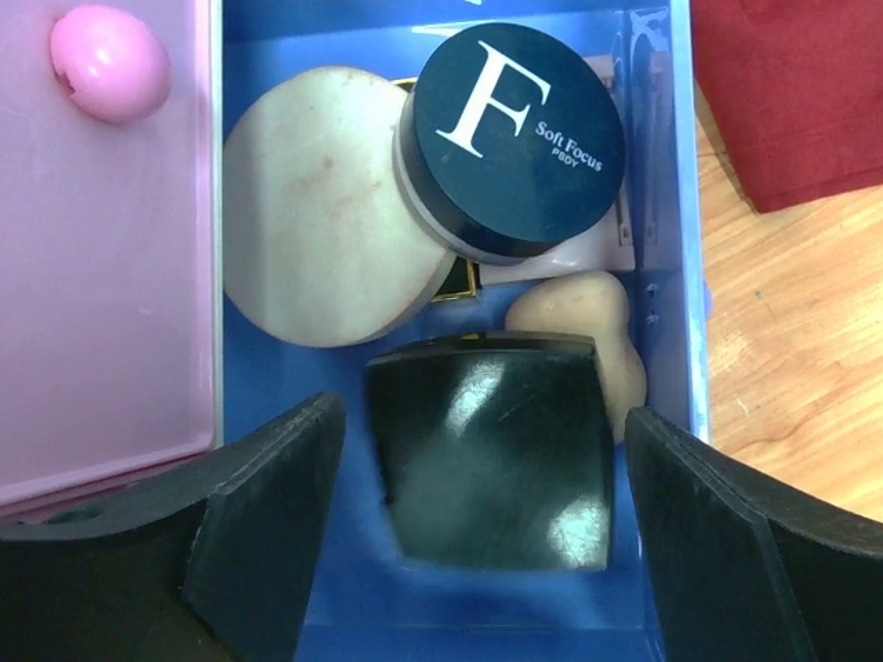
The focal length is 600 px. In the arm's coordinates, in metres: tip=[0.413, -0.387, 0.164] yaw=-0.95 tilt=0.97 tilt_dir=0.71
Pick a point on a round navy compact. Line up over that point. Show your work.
Round navy compact: at (511, 141)
Going straight down, the gripper lands at: (483, 411)
Offset right in the image ≈ 0.006 m
Offset up in the image ≈ 0.071 m
Image right, in the arm's axes = (cos(yaw), sin(yaw)) = (cos(-0.95), sin(-0.95)) = (0.582, -0.813)
Image up, in the arm's axes = (-sin(yaw), cos(yaw)) = (0.813, 0.582)
Move = offset right × image right + offset up × image up = 0.006 × (0.582, -0.813) + 0.071 × (0.813, 0.582) = (0.061, 0.036) m
New position = tip + move = (0.413, -0.387) + (0.061, 0.036) = (0.474, -0.351) m
Distance to move = √(0.061² + 0.036²) = 0.071 m
Lined up before moving (within 0.02 m)? 0.071 ≥ 0.02, so no
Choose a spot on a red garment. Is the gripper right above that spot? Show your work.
Red garment: at (839, 79)
Going straight down, the gripper lands at: (483, 411)
Offset right in the image ≈ 0.140 m
Offset up in the image ≈ 0.146 m
Image right, in the arm's axes = (cos(yaw), sin(yaw)) = (cos(-0.95), sin(-0.95)) = (0.582, -0.813)
Image up, in the arm's axes = (-sin(yaw), cos(yaw)) = (0.813, 0.582)
Move = offset right × image right + offset up × image up = 0.140 × (0.582, -0.813) + 0.146 × (0.813, 0.582) = (0.200, -0.029) m
New position = tip + move = (0.413, -0.387) + (0.200, -0.029) = (0.613, -0.416) m
Distance to move = √(0.200² + (-0.029)²) = 0.202 m
Lined up (within 0.02 m)? 0.202 ≥ 0.02, so no
